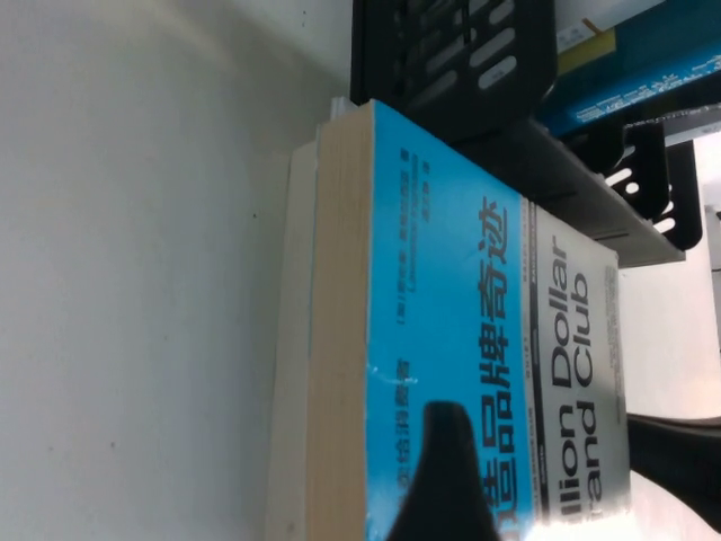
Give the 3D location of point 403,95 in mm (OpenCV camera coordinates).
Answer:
(21, -83, 306)

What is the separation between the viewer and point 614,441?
1.134 ft

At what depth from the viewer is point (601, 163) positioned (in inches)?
15.77

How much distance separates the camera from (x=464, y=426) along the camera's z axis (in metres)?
0.098

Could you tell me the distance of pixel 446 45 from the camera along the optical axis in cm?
29.2

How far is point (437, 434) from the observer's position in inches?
3.82

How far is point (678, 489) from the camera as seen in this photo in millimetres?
357

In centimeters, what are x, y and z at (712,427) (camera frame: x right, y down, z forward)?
(19.0, 7.9, 36.6)

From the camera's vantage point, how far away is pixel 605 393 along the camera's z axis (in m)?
0.348

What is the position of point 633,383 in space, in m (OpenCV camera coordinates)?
(0.236, 0.089, 0.583)

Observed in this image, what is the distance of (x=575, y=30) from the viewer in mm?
286

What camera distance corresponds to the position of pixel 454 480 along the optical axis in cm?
8.4
